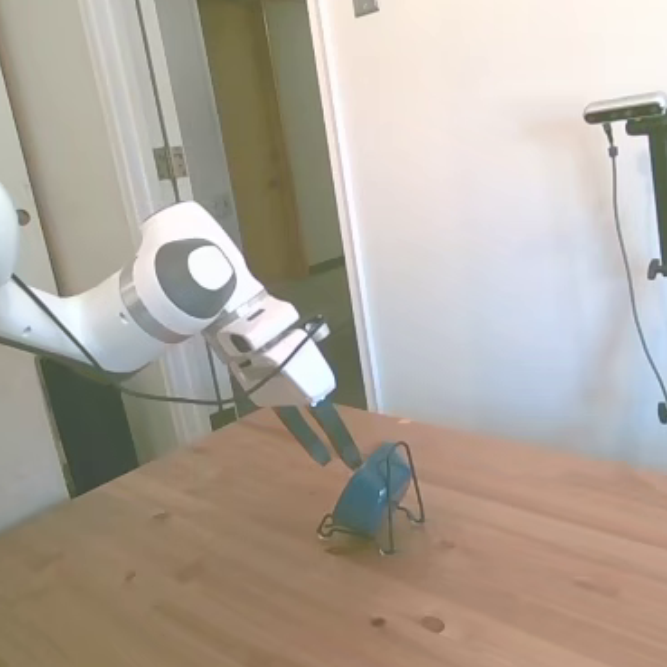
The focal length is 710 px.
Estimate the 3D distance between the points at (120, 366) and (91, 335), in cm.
4.3
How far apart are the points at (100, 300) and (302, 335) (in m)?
0.203
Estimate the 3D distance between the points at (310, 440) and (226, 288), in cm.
25.3
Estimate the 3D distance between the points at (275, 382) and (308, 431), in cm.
11.0
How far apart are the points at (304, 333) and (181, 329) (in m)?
0.127
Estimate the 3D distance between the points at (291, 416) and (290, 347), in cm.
16.0
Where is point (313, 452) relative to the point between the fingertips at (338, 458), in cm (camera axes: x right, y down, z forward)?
-3.4, -0.1, 2.8
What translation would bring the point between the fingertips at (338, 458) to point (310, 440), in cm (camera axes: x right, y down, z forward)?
-3.8, -1.7, 2.8
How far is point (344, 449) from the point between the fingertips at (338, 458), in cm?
5.4
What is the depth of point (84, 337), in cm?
70.1
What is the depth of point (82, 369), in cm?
71.6
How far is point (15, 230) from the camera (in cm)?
53.2
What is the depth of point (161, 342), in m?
0.706
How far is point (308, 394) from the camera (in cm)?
74.4
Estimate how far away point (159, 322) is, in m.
0.686
